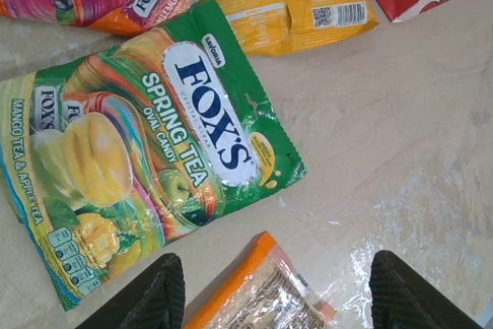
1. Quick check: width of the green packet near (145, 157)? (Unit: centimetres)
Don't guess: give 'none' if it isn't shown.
16.2cm
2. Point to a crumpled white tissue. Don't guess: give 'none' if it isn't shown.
none
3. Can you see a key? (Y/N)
N
